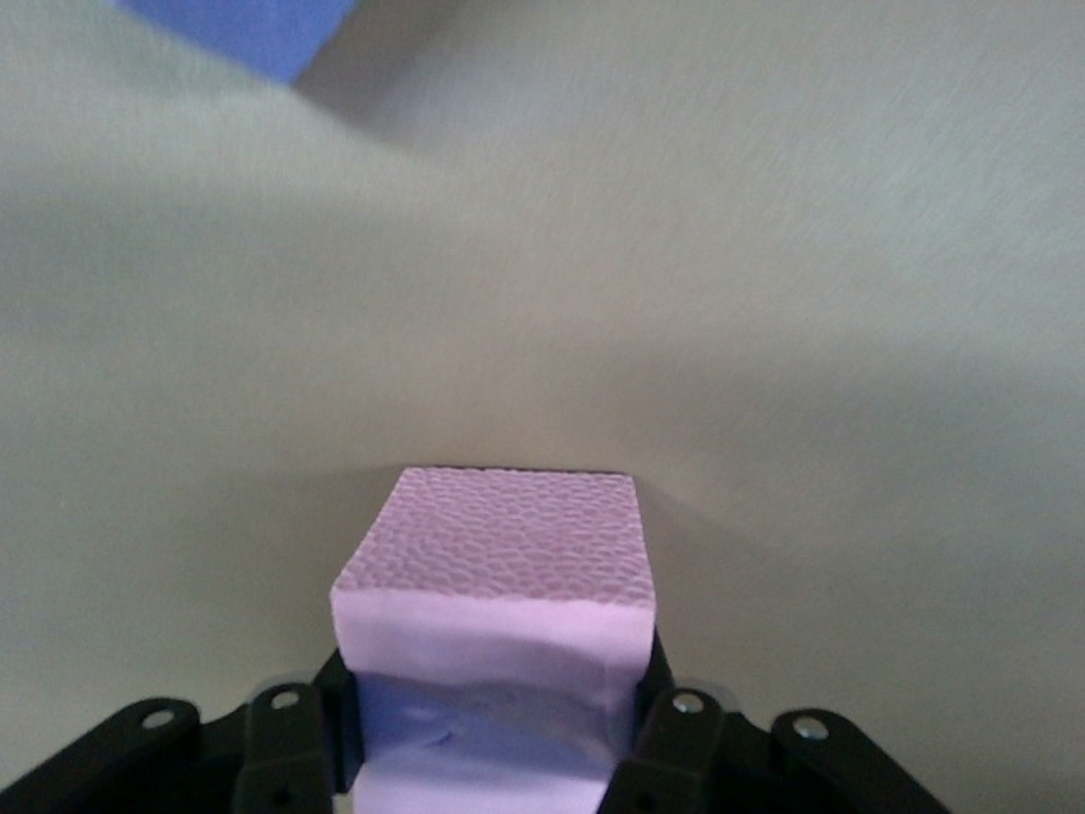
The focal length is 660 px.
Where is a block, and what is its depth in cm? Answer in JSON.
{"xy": [495, 594], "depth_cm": 11.7}
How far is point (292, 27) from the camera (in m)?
0.121
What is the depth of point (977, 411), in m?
0.164
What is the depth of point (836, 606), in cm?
18.1
